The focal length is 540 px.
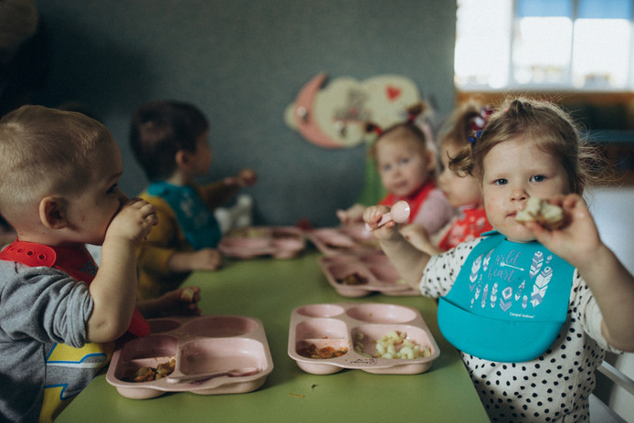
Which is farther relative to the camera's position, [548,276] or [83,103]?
[83,103]

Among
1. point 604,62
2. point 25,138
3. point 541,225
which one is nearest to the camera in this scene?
point 541,225

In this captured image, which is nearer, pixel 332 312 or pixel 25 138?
pixel 25 138

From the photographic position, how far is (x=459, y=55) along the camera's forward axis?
325 inches

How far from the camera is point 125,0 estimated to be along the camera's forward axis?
90.7 inches

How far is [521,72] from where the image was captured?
328 inches

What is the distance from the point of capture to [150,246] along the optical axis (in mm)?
1542

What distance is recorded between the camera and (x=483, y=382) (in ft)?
3.01

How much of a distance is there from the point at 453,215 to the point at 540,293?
0.93 metres

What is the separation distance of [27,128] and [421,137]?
1.30m

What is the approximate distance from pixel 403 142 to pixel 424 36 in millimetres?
730

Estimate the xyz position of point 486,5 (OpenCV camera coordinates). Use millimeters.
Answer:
(2523, -3073, 8068)

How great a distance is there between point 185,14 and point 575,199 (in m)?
2.03

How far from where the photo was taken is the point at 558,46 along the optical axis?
27.0 ft

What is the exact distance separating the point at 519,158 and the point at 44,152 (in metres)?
0.76

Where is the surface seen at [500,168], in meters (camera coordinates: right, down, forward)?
(0.30, -0.07, 0.90)

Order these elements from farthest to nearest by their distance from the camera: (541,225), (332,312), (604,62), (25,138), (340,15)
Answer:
(604,62) → (340,15) → (332,312) → (25,138) → (541,225)

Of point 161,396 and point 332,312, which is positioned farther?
point 332,312

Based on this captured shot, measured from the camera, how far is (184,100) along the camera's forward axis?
239 centimetres

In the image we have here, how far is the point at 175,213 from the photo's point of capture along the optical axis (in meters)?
1.67

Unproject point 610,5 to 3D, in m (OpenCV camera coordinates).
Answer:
(4.41, -3.08, 8.11)

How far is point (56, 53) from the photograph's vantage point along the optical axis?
2.32m

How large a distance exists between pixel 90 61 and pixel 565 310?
216cm
